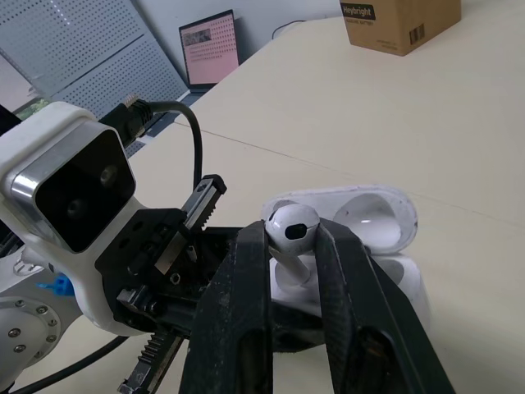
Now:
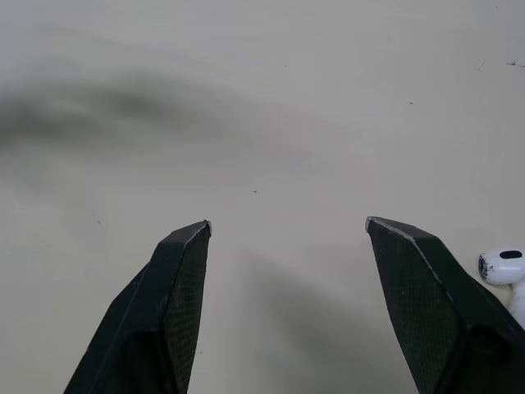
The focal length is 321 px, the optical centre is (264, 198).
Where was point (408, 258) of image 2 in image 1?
on the gripper
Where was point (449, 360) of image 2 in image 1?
on the gripper
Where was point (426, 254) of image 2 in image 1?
on the gripper
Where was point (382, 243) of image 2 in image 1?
on the gripper
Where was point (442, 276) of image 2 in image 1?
on the gripper
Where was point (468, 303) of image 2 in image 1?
on the gripper
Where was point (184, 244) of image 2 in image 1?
on the gripper
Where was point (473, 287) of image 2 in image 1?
on the gripper
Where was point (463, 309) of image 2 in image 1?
on the gripper
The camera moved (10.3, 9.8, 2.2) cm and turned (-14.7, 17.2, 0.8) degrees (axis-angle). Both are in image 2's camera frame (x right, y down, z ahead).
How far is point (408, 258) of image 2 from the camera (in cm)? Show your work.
In image 1: it moves with the camera, so can't triangulate
Depth ~ 7.5 cm
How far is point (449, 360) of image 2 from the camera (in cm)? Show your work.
In image 1: it moves with the camera, so can't triangulate
Depth ~ 6.0 cm
